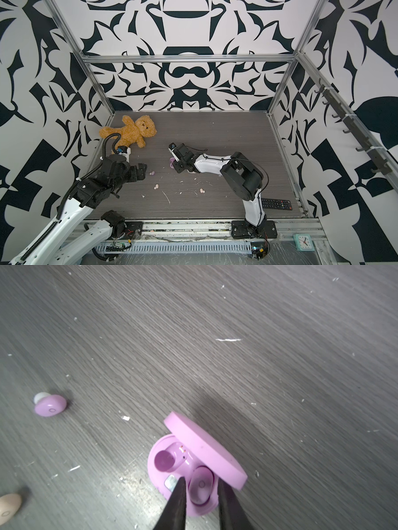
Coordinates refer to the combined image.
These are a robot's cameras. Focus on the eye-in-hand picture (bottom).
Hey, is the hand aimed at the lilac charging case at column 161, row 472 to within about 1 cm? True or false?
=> False
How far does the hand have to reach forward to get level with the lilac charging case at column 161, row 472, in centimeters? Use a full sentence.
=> The lilac charging case at column 161, row 472 lies ahead of the gripper tips, along the gripper axis, by 1.2 cm.
